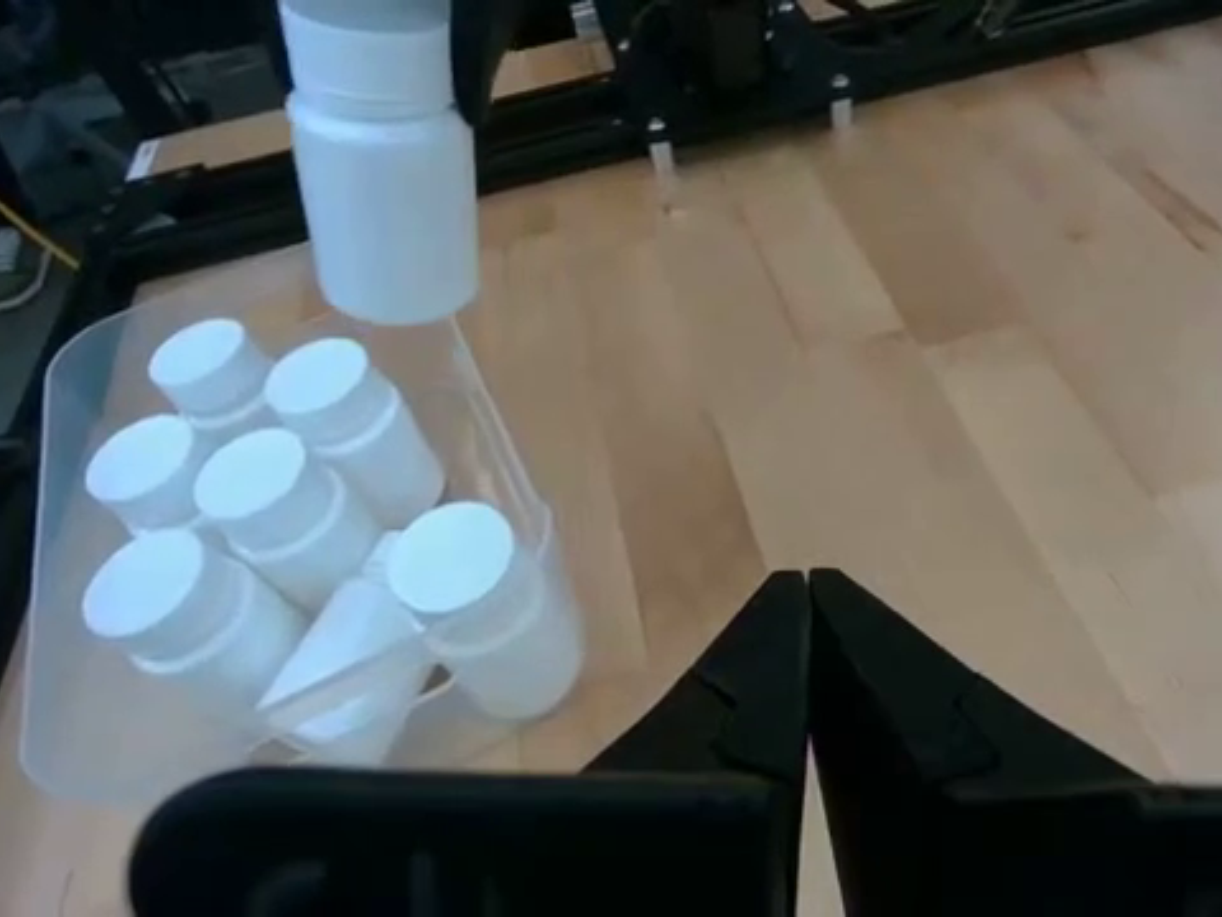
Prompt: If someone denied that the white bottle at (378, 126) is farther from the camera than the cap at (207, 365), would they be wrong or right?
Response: Right

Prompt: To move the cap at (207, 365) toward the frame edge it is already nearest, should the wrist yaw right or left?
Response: Right

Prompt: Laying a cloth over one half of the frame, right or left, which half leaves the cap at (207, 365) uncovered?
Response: Right

